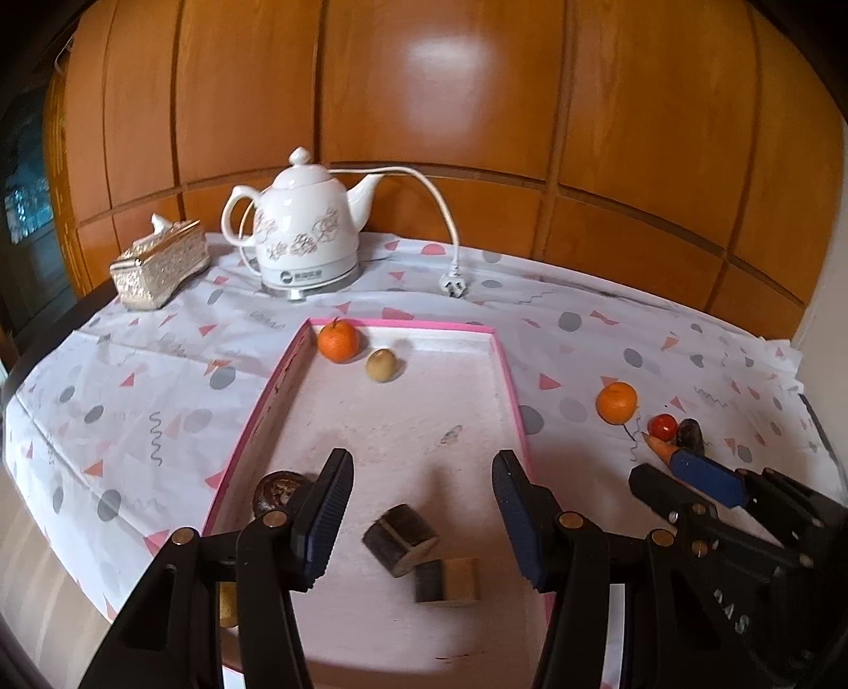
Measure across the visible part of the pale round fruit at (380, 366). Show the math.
Real size ≈ 2.8 cm
Opposite edges: (370, 377), (393, 353)
Size in pixels = √((393 − 370)² + (377 − 353)²) = 33 px
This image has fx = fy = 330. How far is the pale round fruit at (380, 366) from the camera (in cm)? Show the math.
Distance from the camera = focal length × real size / size in pixels = 330 × 2.8 / 33 = 28.0 cm
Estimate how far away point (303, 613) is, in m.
0.133
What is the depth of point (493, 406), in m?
0.266
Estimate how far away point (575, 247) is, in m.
0.466
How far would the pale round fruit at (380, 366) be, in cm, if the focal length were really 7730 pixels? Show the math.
Distance from the camera = focal length × real size / size in pixels = 7730 × 2.8 / 33 = 655.9 cm
